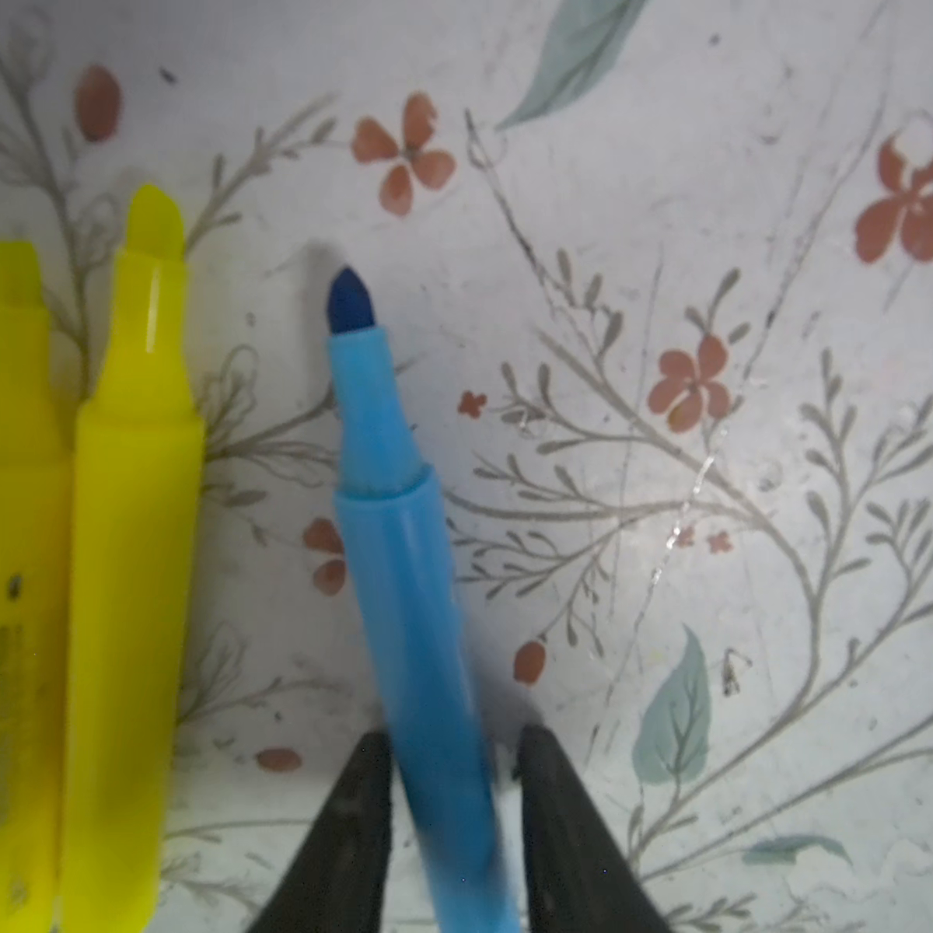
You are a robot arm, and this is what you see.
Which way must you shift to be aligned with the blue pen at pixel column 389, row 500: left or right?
left
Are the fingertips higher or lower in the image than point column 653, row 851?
higher
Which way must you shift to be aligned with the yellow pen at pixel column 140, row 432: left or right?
left
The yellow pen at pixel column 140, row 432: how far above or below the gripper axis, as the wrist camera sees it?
5.9 cm up
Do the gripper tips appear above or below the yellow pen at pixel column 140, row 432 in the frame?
below
